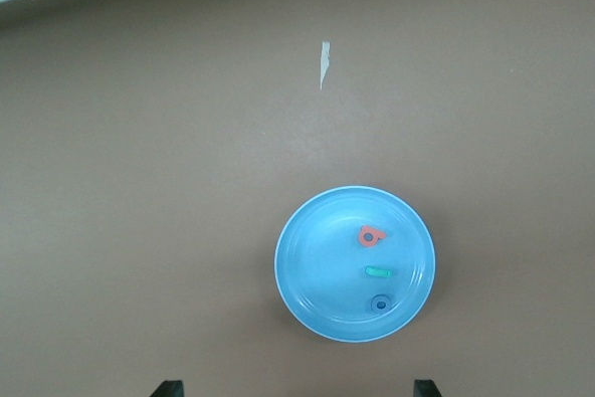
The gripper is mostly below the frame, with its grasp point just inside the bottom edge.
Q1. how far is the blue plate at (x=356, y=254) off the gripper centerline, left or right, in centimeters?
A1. right by 5.0 cm

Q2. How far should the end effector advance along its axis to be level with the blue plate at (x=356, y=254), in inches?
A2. about 13.2 in

